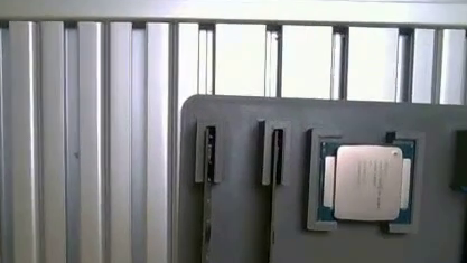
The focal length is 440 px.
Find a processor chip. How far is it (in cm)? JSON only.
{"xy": [369, 169], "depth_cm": 24.5}
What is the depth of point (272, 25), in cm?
26.2
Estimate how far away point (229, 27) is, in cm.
25.9
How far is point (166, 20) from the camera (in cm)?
26.0
